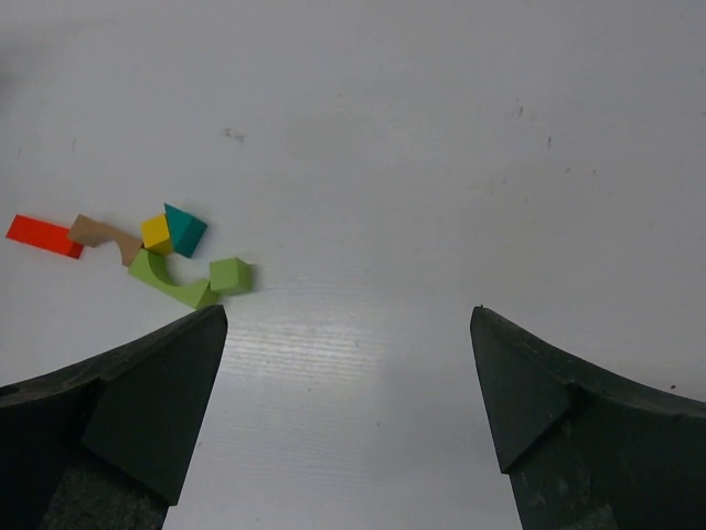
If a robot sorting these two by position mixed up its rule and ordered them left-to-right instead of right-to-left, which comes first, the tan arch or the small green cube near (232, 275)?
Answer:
the tan arch
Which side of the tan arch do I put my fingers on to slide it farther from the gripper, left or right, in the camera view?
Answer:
right
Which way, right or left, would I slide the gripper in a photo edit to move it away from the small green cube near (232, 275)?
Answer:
right
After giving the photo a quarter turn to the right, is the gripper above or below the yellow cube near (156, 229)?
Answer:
below
